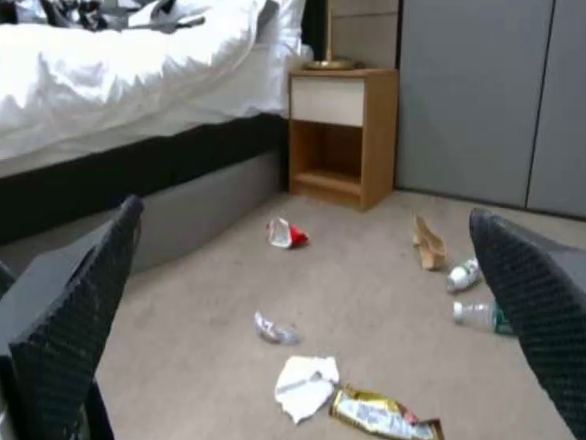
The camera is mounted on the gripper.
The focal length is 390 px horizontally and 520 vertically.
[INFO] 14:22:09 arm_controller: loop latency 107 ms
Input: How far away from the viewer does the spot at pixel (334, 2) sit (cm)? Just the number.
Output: 170.7
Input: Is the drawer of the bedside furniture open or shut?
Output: It is shut.
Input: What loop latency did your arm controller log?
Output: 107 ms
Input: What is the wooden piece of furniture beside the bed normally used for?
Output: It is a nightstand, used for keeping things like a lamp or small items within reach of the bed.
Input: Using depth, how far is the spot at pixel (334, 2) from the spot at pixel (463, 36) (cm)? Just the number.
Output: 54.7
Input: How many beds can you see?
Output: There is one bed.
